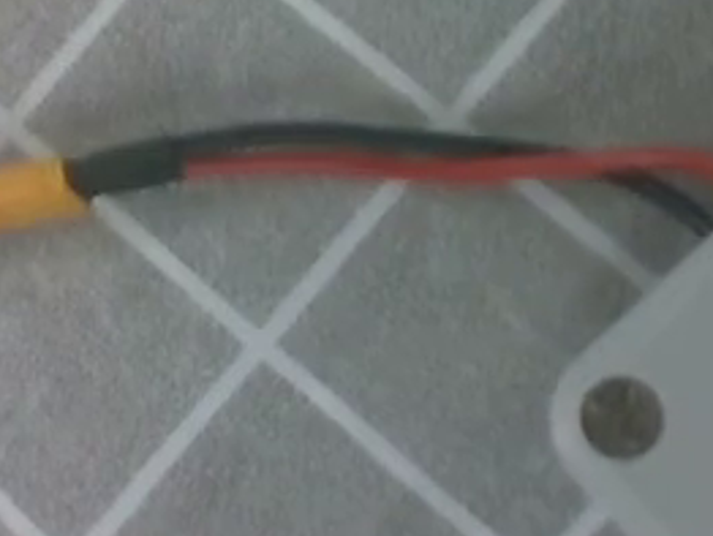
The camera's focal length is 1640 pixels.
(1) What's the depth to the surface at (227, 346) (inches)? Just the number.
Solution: 9.0
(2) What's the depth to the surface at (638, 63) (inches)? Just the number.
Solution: 8.9
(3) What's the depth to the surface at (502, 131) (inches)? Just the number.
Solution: 9.0
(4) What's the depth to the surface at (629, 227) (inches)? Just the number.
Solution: 8.8
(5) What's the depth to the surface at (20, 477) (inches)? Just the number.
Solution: 9.2
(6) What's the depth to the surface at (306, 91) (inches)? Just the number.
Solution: 9.2
